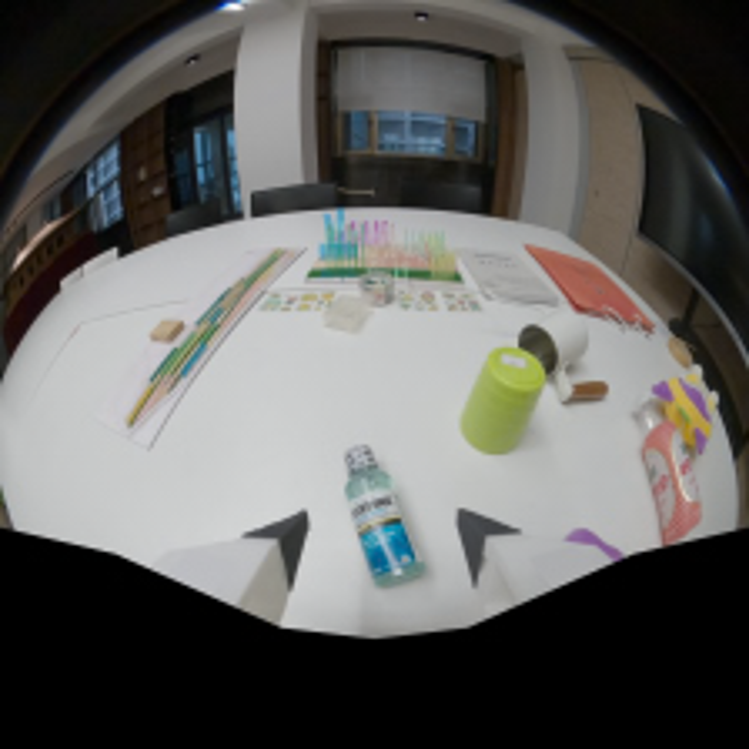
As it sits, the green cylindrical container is 9.1 cm tall.
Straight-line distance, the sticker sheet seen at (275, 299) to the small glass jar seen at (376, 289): 18.9 cm.
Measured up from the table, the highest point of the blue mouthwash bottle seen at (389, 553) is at 4.4 cm.
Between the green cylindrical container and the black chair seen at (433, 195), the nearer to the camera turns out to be the green cylindrical container.
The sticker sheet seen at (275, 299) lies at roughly 49.7 cm from the camera.
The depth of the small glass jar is 44.6 cm.
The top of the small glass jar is 3.5 cm above the table.
